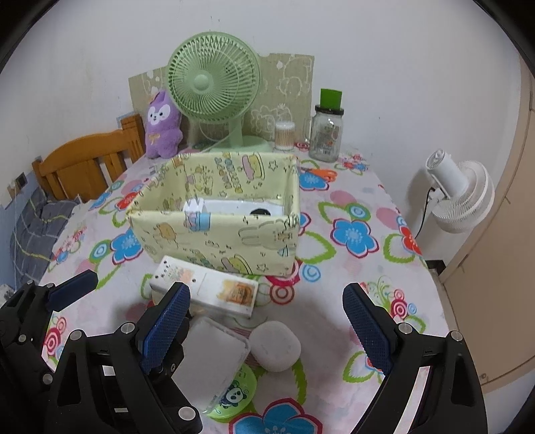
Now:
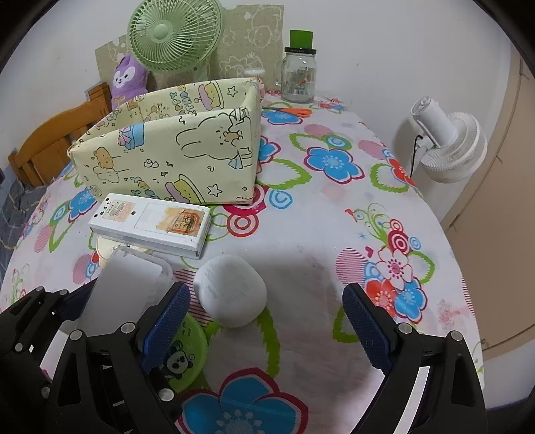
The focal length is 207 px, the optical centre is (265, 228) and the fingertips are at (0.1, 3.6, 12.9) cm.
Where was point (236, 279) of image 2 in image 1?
[282, 341]
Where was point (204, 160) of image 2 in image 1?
[258, 248]
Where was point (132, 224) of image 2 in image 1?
[195, 291]
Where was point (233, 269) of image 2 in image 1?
[280, 334]
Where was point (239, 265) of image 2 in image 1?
[284, 331]
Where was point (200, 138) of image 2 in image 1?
[258, 234]
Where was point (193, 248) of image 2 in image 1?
[248, 315]
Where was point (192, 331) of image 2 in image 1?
[247, 374]
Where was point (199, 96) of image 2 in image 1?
[242, 165]
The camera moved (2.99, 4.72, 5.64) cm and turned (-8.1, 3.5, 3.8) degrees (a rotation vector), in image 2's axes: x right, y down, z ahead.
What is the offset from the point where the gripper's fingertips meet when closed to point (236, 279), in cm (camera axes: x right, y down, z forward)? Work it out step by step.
In image 1: (282, 341)
Lens distortion: too large to triangulate
Depth by eye ≈ 13.5 cm
Right of the camera = (x - centre x) * depth / focal length = (236 - 265) * 13.5 / 207 = -1.9 cm
Down from the camera = (y - centre y) * depth / focal length = (279 - 228) * 13.5 / 207 = 3.3 cm
Offset = (right, down, depth) - fingertips = (-1.9, 3.3, 13.5) - (0.1, 3.6, 12.9) = (-2.0, -0.3, 0.6) cm
Would closing now pinch that exact spot? maybe
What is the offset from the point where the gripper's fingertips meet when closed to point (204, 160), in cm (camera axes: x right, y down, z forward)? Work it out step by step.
In image 1: (258, 248)
Lens distortion: too large to triangulate
Depth by eye ≈ 15.5 cm
Right of the camera ≈ -5.0 cm
Down from the camera ≈ -5.6 cm
Offset = (right, down, depth) - fingertips = (-5.0, -5.6, 15.5) - (0.1, 3.6, 12.9) = (-5.1, -9.2, 2.6) cm
Would closing now pinch that exact spot? no
